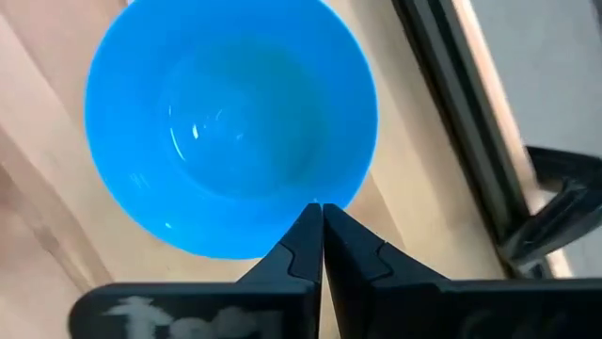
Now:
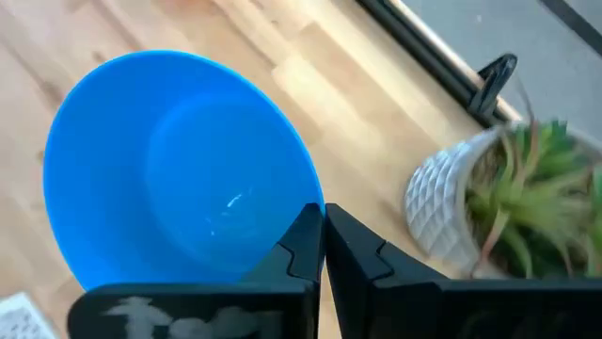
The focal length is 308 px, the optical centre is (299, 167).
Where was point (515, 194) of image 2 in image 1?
out of view
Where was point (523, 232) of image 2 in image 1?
out of view
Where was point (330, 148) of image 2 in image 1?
hidden
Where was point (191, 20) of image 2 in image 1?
out of view
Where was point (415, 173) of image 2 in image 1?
hidden
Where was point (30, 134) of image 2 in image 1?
out of view
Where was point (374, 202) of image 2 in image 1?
out of view
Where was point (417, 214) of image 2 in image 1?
out of view
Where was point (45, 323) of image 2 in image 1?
out of view
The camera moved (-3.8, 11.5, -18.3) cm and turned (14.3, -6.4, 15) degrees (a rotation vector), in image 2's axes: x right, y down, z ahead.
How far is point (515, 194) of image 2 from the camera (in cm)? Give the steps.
In image 1: out of view, so can't triangulate
Depth: about 20.0 cm
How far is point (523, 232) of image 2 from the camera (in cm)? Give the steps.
In image 1: out of view, so can't triangulate
Depth: about 19.8 cm
